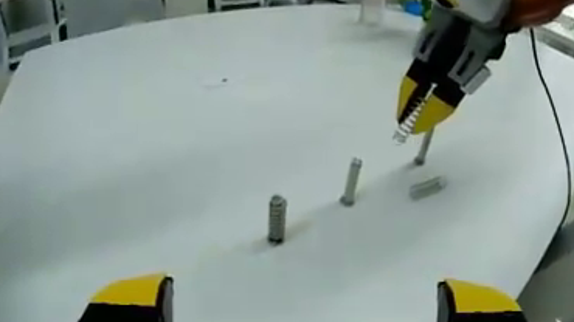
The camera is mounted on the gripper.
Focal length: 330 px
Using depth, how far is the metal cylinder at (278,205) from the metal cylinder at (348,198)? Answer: 0.11 m.
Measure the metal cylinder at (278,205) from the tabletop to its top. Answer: 0.06 m.
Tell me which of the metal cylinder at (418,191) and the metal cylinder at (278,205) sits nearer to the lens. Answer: The metal cylinder at (278,205).
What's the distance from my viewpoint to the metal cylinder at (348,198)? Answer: 0.36 m.
